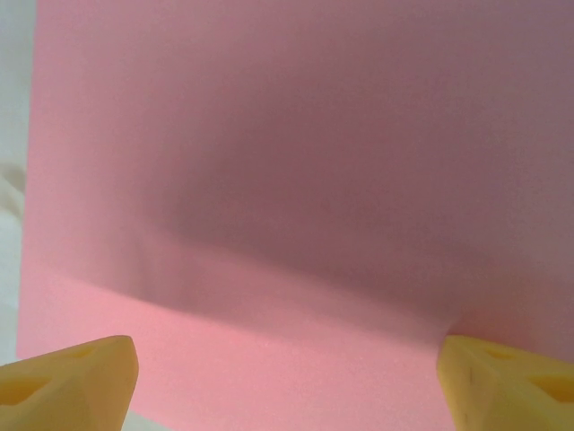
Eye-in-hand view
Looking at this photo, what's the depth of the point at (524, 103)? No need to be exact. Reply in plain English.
The depth of the point at (524, 103) is 0.07 m.
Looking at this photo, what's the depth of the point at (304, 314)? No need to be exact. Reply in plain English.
The depth of the point at (304, 314) is 0.10 m.
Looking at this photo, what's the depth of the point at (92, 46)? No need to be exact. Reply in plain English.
The depth of the point at (92, 46) is 0.09 m.
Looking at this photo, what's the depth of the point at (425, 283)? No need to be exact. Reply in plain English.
The depth of the point at (425, 283) is 0.09 m.
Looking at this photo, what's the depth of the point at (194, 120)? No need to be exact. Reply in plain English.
The depth of the point at (194, 120) is 0.09 m.
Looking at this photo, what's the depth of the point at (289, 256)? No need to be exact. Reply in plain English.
The depth of the point at (289, 256) is 0.09 m.
